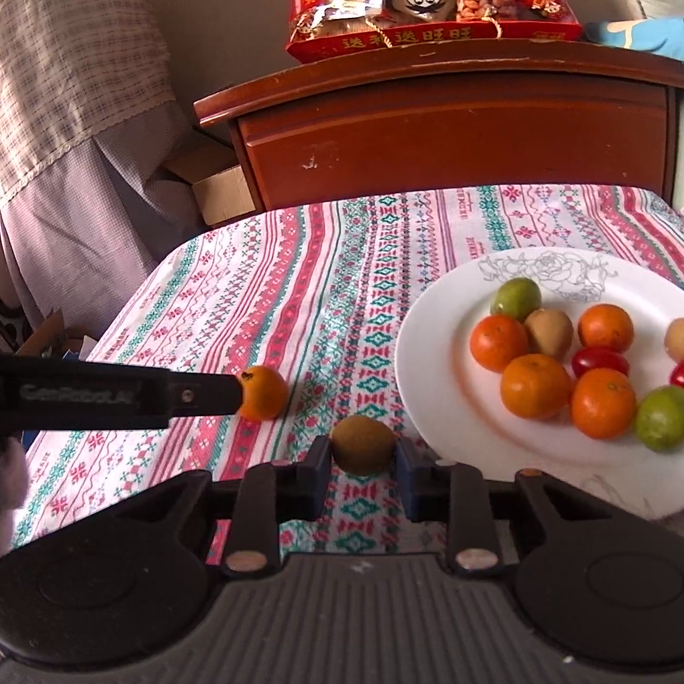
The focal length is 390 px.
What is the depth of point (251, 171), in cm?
37.5
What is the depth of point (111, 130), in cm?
40.5
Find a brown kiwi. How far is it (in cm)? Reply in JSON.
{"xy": [364, 445], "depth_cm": 13.7}
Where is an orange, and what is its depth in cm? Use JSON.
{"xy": [264, 392], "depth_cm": 20.8}
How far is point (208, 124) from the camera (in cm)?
32.2
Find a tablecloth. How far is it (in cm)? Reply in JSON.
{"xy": [314, 295], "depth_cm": 30.0}
